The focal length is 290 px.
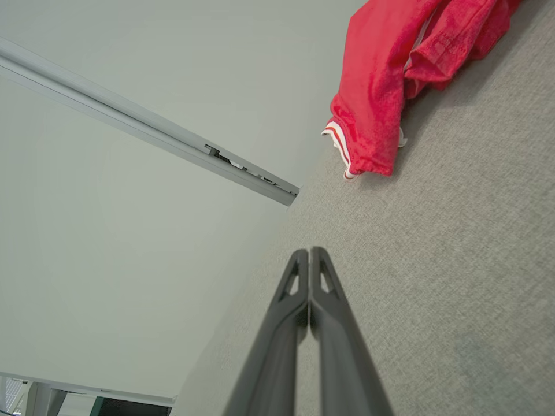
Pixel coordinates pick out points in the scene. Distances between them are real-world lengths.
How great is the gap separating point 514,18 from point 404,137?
0.115 meters

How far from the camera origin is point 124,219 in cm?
79.2

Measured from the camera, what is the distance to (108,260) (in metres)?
0.839

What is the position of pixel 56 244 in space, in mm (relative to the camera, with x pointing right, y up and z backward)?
(-589, -100, -803)

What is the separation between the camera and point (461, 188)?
0.581 ft

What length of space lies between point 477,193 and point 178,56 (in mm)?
666

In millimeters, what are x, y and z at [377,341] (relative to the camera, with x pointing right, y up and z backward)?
(67, -89, -178)

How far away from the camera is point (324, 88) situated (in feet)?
2.250

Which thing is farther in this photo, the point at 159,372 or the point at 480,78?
the point at 159,372

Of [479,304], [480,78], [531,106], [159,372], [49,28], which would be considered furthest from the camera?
[159,372]

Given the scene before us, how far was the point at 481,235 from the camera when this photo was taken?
14.9cm

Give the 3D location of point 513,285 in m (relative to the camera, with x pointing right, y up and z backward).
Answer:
(0.114, -0.037, -0.124)

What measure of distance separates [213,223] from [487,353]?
0.749m

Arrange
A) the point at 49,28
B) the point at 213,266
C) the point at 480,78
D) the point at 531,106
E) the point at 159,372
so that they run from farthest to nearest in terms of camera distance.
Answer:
the point at 159,372 > the point at 213,266 > the point at 49,28 > the point at 480,78 > the point at 531,106

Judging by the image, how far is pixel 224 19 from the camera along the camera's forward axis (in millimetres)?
627

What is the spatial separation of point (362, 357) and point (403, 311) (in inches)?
5.21

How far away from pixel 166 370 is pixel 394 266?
1132 millimetres

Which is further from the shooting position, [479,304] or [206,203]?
[206,203]

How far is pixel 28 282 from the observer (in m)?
0.844

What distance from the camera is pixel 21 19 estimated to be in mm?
602

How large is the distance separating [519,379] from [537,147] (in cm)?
12.1

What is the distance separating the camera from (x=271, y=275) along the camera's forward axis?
0.409 meters

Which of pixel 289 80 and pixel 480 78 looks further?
pixel 289 80
